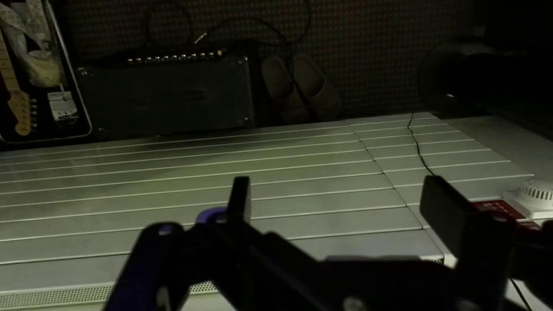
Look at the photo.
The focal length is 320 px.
I'm wondering how far the carpet at (380, 64) is from point (344, 104). -> approx. 19.7cm
Kindly provide the distance between point (185, 46) and point (322, 34). -> approx. 49.6cm
Is the carpet at (380, 64) less than 50cm from the camera? Return a boolean. -> false
Assess if point (299, 141) is at a larger distance from the camera than point (442, 165). Return a boolean. -> true
